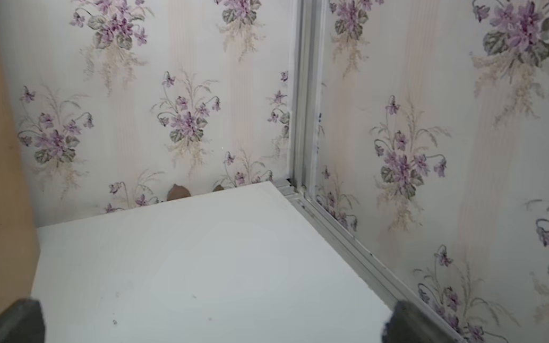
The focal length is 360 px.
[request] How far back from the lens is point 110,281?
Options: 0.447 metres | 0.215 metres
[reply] 0.447 metres
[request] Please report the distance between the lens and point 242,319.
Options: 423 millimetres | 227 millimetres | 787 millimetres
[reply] 423 millimetres
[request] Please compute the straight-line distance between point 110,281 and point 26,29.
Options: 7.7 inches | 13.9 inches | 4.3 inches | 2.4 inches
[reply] 13.9 inches
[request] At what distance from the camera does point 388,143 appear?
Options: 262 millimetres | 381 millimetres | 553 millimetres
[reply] 553 millimetres
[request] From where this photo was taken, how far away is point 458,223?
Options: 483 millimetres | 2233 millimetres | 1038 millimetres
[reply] 483 millimetres
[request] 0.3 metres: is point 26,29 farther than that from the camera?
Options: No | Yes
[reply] Yes
